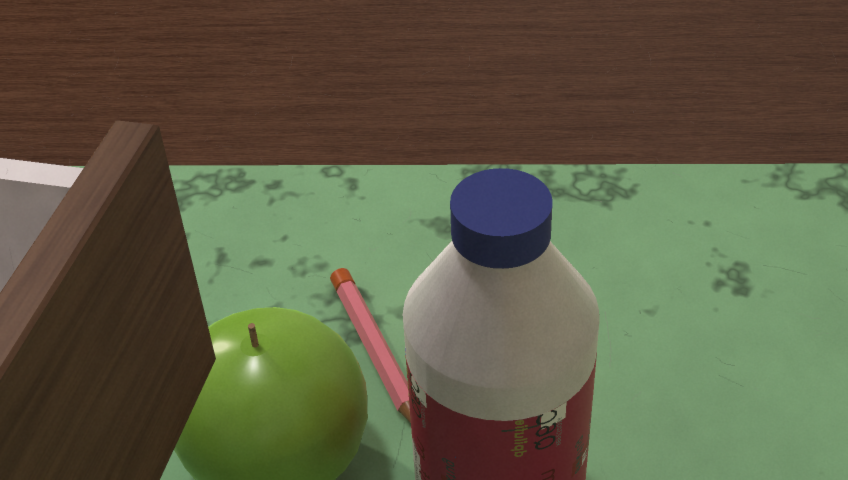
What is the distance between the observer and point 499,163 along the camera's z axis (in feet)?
6.71

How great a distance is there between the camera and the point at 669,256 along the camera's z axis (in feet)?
1.81

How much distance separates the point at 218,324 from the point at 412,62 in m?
1.87

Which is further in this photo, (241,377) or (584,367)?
(241,377)

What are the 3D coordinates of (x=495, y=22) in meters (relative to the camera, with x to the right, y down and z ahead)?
(0.142, -0.431, 2.361)

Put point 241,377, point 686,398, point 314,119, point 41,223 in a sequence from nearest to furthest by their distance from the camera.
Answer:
point 41,223 < point 241,377 < point 686,398 < point 314,119

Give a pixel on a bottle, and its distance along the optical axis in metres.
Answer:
[500,342], 0.356 metres

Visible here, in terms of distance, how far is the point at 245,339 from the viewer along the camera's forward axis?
0.43 m

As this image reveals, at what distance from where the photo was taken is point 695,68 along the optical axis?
222.2 cm

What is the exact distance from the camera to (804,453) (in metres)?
0.47

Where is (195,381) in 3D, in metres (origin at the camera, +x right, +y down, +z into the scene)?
(-0.067, 0.042, 0.351)

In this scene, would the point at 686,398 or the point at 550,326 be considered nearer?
the point at 550,326

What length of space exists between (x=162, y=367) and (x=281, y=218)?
0.854 feet

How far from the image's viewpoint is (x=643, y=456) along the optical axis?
47.1 cm

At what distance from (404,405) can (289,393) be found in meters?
0.08

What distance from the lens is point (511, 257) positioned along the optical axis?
34.4cm

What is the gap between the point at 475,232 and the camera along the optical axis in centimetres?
34.1
